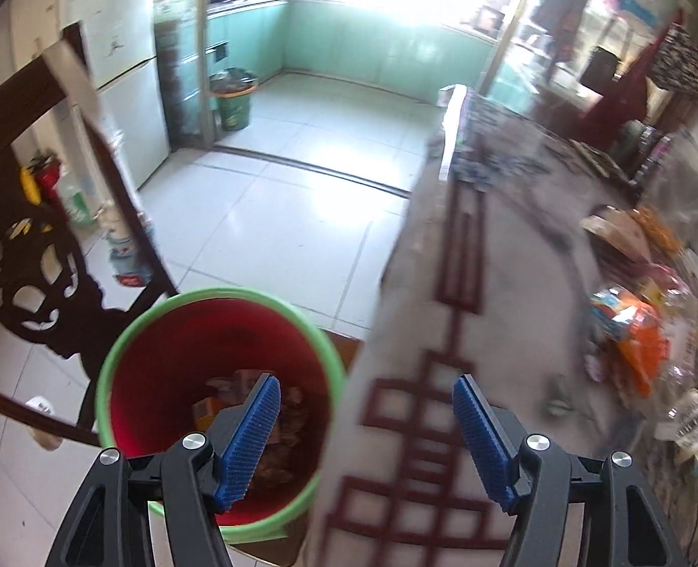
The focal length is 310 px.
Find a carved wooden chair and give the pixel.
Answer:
(35, 264)

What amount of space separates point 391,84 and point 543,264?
8.174 feet

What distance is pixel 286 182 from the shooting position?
1388 millimetres

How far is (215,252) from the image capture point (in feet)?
3.69

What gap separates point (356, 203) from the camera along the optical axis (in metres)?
1.37

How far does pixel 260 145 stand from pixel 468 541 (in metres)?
1.77

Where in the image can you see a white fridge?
(127, 71)

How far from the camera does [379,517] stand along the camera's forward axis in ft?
0.48

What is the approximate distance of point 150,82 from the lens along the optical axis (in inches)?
39.70

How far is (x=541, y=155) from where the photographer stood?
1.493 ft

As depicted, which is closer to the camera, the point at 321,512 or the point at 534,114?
the point at 321,512

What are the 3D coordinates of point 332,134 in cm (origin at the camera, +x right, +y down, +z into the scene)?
(-10.5, -87.3, 168.6)

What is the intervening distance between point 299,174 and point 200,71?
74.9 centimetres

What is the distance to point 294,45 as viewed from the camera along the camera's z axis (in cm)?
205.2

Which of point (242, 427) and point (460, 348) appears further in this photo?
point (460, 348)

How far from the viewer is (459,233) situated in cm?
28.8

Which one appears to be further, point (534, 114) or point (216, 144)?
point (216, 144)

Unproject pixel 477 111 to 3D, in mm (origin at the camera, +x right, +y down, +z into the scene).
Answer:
(238, -332, 496)

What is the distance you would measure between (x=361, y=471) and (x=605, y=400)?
0.24 m

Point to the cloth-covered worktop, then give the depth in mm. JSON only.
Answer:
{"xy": [509, 244], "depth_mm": 293}
